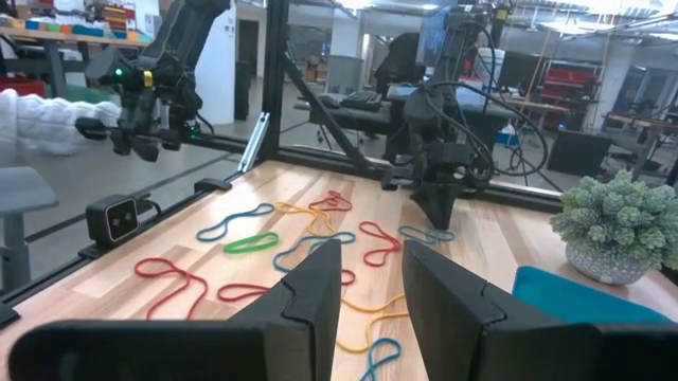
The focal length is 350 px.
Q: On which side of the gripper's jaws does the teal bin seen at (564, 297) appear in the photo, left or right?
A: right
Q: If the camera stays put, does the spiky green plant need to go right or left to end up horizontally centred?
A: left
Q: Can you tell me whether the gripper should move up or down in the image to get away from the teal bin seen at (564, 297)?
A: up
